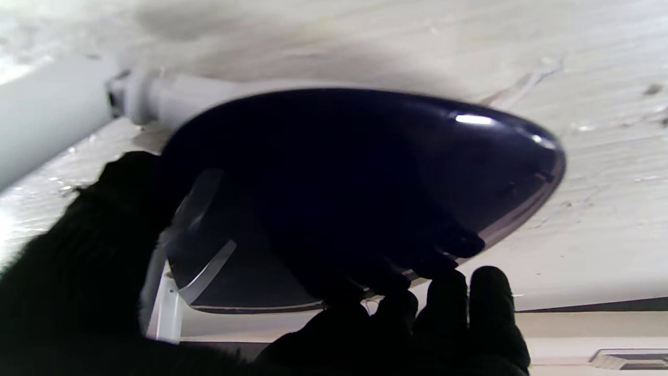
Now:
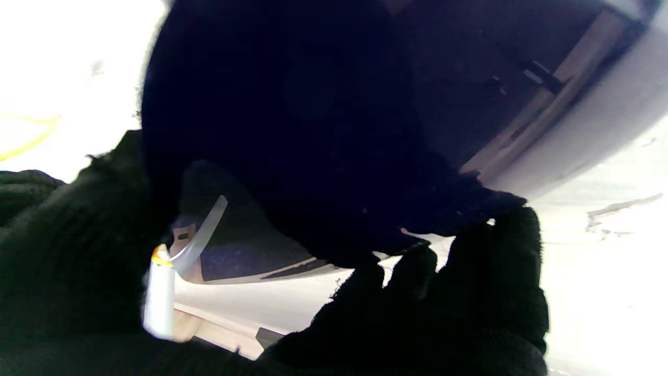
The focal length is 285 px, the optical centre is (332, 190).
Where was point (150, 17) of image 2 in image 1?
out of view
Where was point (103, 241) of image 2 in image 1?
on the gripper
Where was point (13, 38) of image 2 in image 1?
out of view
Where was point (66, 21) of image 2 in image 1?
out of view
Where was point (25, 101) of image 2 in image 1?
out of view
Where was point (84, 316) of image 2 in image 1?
on the gripper
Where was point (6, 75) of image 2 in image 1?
out of view
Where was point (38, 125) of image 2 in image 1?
out of view
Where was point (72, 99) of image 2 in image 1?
out of view
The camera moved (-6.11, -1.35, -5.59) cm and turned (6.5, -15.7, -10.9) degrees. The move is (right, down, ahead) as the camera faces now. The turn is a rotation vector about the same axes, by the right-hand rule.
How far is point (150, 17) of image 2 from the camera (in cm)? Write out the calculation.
Same point in image 1: out of view, so can't triangulate
Estimated depth: about 12.1 cm
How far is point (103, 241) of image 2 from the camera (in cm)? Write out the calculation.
Same point in image 1: it moves with the camera, so can't triangulate
Estimated depth: about 5.3 cm
